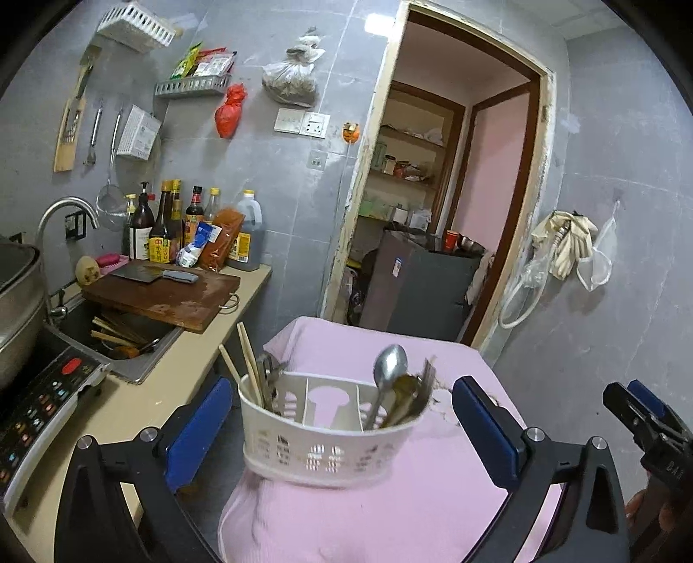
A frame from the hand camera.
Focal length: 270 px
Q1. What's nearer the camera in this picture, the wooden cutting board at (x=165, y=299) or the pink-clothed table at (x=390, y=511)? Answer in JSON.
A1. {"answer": "pink-clothed table"}

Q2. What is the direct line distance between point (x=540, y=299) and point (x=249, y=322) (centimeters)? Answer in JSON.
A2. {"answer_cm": 118.6}

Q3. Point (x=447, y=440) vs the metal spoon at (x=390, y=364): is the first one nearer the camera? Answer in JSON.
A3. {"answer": false}

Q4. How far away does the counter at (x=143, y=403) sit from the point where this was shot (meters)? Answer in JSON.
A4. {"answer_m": 0.281}

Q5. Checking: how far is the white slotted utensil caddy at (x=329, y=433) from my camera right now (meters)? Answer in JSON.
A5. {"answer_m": 0.219}

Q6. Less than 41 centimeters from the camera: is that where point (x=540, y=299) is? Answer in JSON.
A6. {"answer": false}

